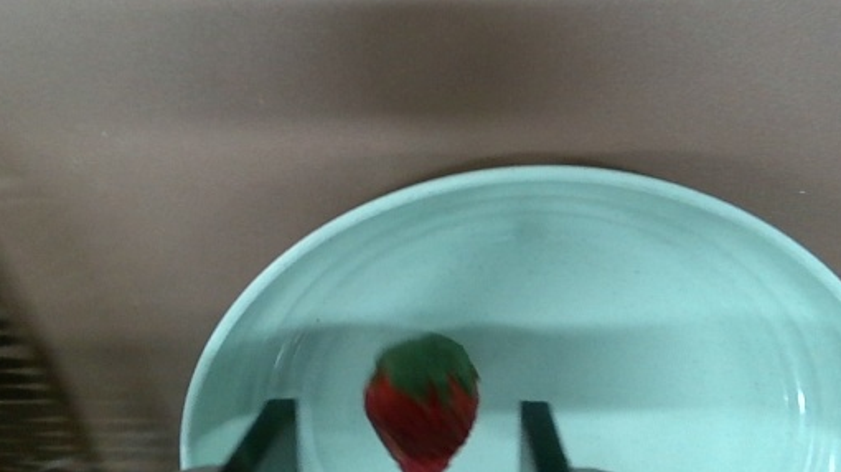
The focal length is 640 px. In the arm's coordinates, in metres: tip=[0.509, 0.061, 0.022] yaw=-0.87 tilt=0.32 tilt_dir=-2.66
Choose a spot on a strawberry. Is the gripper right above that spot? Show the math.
Strawberry: pixel (421, 390)
Spot straight below the gripper: (412, 398)
Offset right in the picture ≈ 0.002 m
Offset up in the picture ≈ 0.001 m
Picture right, in the arm's axes = (cos(yaw), sin(yaw)) = (cos(-0.87), sin(-0.87)) = (0.645, -0.764)
Picture up, in the arm's axes = (-sin(yaw), cos(yaw)) = (0.764, 0.645)
Move = offset right × picture right + offset up × picture up = 0.002 × (0.645, -0.764) + 0.001 × (0.764, 0.645) = (0.002, -0.001) m
Goal = tip + move = (0.509, 0.061) + (0.002, -0.001) = (0.511, 0.060) m
Length of the move = √(0.002² + (-0.001)²) = 0.002 m
Lined up (within 0.02 m)? 0.002 < 0.02, so yes
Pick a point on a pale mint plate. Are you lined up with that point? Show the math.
Pale mint plate: pixel (703, 363)
Spot straight below the gripper: (412, 398)
Offset right in the picture ≈ 0.081 m
Offset up in the picture ≈ 0.003 m
Picture right, in the arm's axes = (cos(yaw), sin(yaw)) = (cos(-0.87), sin(-0.87)) = (0.645, -0.764)
Picture up, in the arm's axes = (-sin(yaw), cos(yaw)) = (0.764, 0.645)
Move = offset right × picture right + offset up × picture up = 0.081 × (0.645, -0.764) + 0.003 × (0.764, 0.645) = (0.055, -0.060) m
Goal = tip + move = (0.509, 0.061) + (0.055, -0.060) = (0.564, 0.001) m
Length of the move = √(0.055² + (-0.060)²) = 0.081 m
Lined up (within 0.02 m)? 0.081 ≥ 0.02, so no
